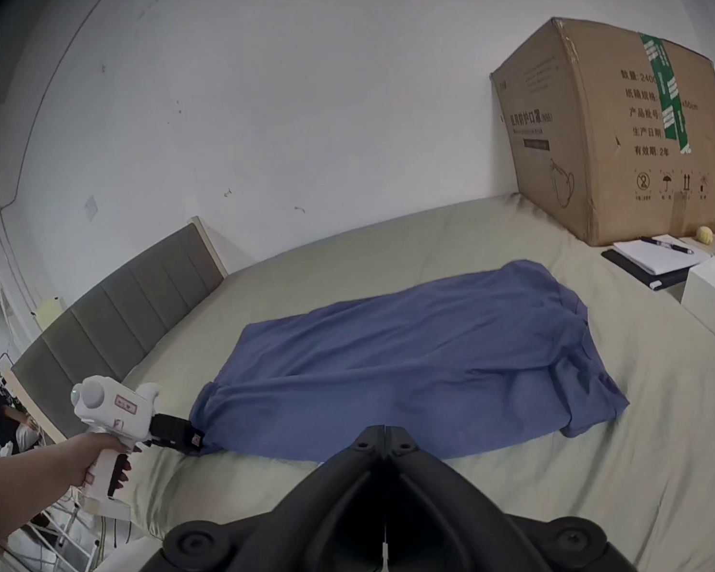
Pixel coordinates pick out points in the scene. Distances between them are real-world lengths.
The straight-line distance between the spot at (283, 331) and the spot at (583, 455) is 55.1 centimeters.
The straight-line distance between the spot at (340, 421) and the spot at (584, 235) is 62.6 centimeters.
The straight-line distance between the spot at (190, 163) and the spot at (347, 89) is 87.3 centimeters.
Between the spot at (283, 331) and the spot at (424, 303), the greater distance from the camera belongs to the spot at (283, 331).
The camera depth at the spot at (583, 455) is 15.7 centimeters.
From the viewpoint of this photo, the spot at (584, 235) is 47.1 centimeters away.
